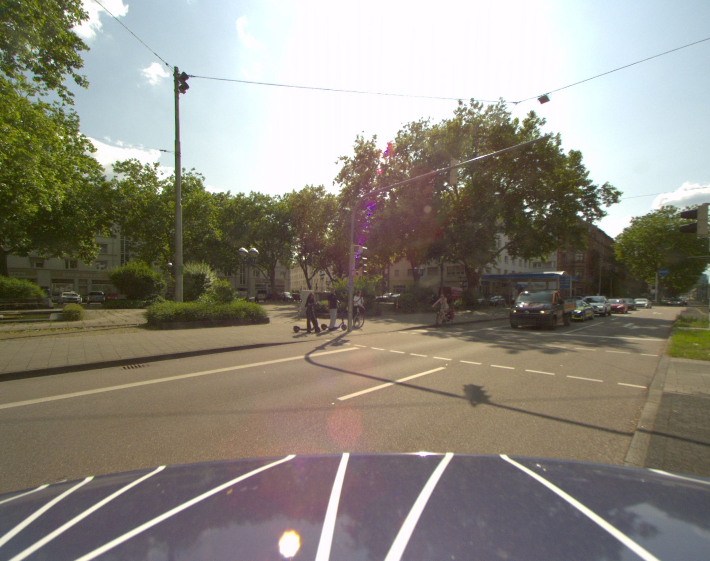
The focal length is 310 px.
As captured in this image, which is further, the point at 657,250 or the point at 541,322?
the point at 657,250

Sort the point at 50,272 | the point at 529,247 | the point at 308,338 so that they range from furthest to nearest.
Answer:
the point at 50,272 → the point at 529,247 → the point at 308,338

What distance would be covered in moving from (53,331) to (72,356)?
19.0 feet

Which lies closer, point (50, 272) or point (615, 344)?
point (615, 344)

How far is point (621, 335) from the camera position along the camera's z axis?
43.1 feet

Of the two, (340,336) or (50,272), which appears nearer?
(340,336)

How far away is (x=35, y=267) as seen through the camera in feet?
149

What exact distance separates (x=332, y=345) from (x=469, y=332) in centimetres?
769

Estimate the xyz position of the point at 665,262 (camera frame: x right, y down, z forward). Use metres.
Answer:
(61.93, -3.38, 63.46)

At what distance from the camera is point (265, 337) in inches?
441

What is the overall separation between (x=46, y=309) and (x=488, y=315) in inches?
1308

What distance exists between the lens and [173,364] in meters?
7.43

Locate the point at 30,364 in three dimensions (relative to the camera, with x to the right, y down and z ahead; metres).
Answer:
(-7.45, 1.92, 6.72)

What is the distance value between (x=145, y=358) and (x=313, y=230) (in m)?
44.7

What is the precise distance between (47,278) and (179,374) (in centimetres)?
5906

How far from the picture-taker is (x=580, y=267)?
228 feet

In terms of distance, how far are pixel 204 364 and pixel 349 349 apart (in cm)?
412

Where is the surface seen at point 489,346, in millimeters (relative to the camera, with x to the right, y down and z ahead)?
(4468, 2214, 10241)

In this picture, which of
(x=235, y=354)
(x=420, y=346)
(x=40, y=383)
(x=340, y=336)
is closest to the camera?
(x=40, y=383)

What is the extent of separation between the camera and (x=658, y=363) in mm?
7594

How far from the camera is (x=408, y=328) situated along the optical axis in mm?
14767

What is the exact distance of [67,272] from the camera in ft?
157

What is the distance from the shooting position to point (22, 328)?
11867 millimetres
